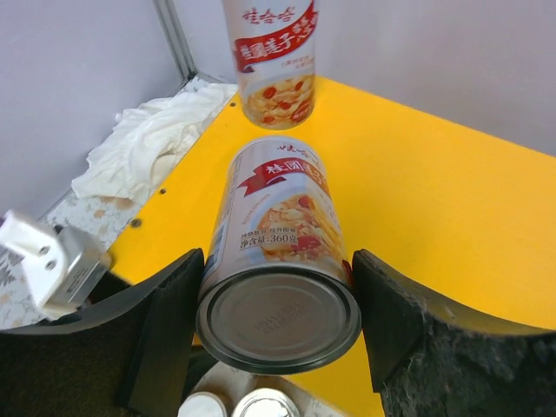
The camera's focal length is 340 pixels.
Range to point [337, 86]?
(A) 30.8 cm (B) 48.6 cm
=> A
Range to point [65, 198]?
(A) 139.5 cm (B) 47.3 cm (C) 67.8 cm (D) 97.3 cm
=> C
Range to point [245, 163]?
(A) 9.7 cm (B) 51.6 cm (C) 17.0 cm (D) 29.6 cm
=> C
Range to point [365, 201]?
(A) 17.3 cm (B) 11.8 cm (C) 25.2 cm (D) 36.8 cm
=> C
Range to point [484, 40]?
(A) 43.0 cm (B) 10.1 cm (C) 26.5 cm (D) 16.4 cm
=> A
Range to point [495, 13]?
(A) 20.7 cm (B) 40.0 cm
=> B
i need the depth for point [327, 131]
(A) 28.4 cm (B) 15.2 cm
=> A
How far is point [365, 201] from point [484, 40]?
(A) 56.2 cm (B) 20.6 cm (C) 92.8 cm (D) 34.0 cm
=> D
